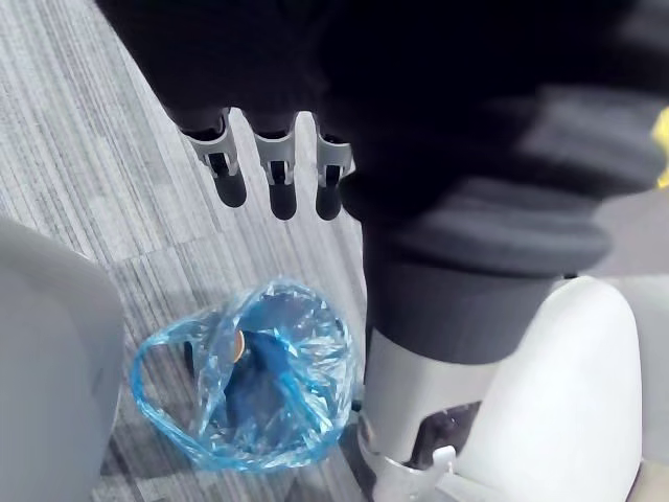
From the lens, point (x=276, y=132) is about 12 cm away.
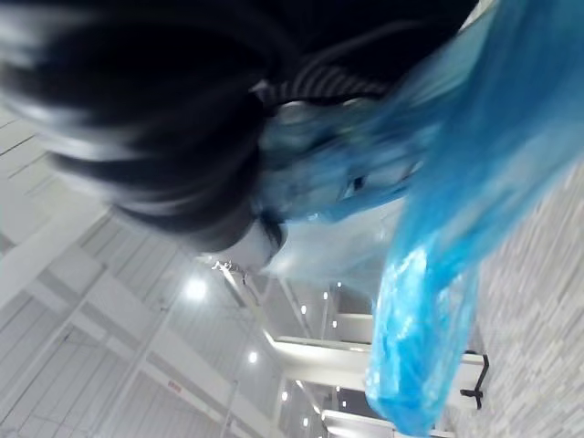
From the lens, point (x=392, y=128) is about 12 cm away.
